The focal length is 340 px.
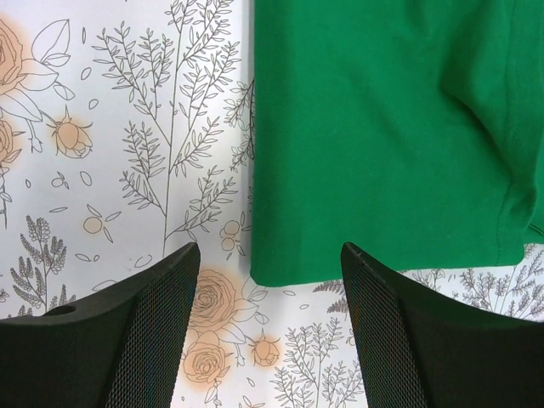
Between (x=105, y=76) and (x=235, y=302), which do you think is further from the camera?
(x=235, y=302)

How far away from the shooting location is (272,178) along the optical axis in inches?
7.71

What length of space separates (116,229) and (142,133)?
0.06 metres

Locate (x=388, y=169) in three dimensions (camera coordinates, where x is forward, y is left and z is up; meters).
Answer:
(0.219, -0.077, 0.025)

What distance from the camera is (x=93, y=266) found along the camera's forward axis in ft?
0.60

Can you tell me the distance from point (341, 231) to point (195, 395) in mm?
139

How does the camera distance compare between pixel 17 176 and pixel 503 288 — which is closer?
pixel 17 176

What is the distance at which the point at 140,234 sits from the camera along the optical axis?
0.19m

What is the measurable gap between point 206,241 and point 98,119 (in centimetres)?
8.9

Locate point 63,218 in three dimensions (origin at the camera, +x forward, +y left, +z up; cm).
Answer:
(17.7, 11.2, -0.6)

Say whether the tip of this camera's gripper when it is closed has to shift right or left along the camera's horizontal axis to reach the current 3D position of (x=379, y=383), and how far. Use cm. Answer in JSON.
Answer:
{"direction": "right", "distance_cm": 3.2}

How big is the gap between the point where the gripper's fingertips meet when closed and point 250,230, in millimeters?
59

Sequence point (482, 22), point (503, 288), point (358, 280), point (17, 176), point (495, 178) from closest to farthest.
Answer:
point (358, 280) < point (17, 176) < point (482, 22) < point (495, 178) < point (503, 288)

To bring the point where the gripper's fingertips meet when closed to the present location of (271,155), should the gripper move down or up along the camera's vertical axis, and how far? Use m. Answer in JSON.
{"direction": "up", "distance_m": 0.049}

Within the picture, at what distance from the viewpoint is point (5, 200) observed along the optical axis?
6.64 inches

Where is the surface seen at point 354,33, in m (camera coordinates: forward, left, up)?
(0.202, -0.050, 0.106)

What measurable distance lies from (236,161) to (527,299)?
0.28 metres

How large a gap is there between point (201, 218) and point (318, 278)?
8.0 centimetres

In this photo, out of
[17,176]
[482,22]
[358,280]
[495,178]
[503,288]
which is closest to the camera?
[358,280]

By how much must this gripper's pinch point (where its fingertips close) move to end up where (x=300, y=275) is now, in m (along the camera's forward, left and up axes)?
(0.052, -0.018, -0.022)

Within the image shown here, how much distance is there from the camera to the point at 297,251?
0.668ft

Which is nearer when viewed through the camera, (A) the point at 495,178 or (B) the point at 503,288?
(A) the point at 495,178

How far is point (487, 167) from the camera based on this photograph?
225 mm

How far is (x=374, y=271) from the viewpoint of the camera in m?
0.11

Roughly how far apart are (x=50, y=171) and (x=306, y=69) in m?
0.15

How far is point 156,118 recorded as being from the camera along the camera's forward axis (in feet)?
0.60

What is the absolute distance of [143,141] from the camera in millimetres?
184
